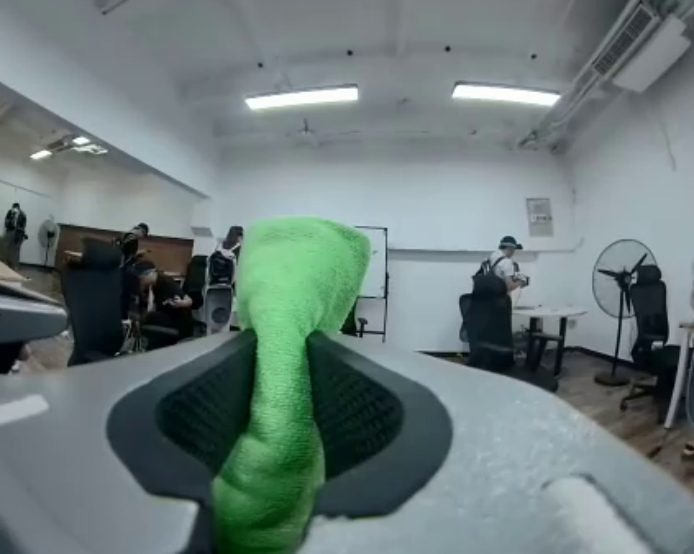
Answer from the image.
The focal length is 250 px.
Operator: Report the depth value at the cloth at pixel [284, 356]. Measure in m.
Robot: 0.10
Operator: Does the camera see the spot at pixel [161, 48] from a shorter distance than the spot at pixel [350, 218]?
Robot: yep
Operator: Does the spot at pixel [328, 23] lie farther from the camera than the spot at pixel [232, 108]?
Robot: nope
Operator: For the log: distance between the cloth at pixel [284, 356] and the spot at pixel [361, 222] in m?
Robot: 3.38
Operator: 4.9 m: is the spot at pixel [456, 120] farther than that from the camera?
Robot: nope
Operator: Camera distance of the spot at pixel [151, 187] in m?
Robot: 3.54
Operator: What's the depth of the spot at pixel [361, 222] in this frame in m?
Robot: 3.38
